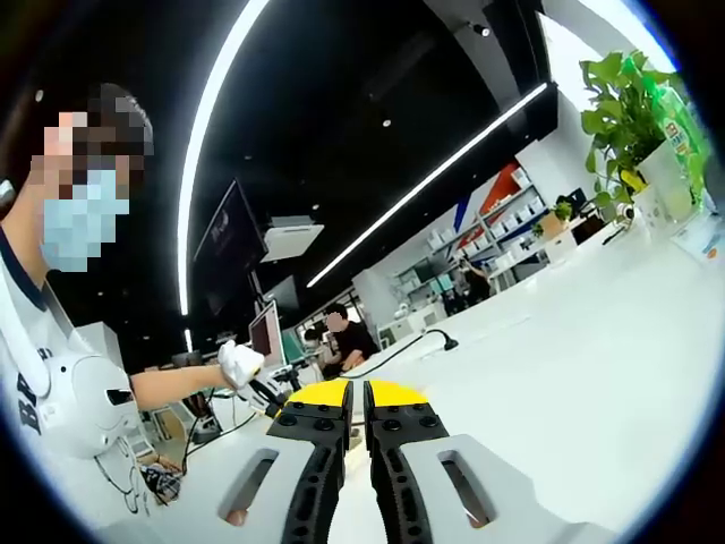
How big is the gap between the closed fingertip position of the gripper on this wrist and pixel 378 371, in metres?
0.62

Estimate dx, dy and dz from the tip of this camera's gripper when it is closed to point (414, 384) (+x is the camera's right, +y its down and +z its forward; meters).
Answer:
(0.090, 0.158, 0.277)

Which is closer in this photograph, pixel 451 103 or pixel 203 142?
pixel 203 142

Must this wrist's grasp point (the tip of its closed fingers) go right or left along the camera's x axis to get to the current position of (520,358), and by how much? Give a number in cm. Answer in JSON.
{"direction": "right", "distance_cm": 20.8}

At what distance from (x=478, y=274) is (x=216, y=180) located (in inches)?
171.05

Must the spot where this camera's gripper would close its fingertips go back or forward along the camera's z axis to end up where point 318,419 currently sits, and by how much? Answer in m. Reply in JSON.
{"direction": "back", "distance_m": 0.060}

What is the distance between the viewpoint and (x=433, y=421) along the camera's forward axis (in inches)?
2.51

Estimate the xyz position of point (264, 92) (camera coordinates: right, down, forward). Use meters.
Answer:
(-0.874, -1.636, 1.603)

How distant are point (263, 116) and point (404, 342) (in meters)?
2.32

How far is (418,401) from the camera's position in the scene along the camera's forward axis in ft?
0.25

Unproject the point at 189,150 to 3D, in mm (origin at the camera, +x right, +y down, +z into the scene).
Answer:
(-1372, -974, 1376)

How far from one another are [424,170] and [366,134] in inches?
59.15

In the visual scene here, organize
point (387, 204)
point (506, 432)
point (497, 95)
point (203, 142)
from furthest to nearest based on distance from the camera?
point (387, 204)
point (497, 95)
point (203, 142)
point (506, 432)

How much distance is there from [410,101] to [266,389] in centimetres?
304.5

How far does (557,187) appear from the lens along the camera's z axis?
10.237 ft

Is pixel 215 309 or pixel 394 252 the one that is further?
pixel 394 252

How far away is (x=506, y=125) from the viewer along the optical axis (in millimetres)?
3084

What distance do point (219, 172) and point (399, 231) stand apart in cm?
401.9

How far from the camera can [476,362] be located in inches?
13.75

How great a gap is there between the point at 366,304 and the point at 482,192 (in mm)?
3769

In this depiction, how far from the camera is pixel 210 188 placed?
2290mm

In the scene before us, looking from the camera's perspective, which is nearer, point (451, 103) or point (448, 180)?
point (451, 103)

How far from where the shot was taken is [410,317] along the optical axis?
3502 millimetres

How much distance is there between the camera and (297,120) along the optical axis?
81.50 inches

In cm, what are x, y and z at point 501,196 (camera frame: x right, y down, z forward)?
(288.8, -152.2, 410.4)

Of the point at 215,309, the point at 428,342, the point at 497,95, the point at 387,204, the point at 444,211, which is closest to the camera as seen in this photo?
the point at 428,342

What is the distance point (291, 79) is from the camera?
5.236 feet
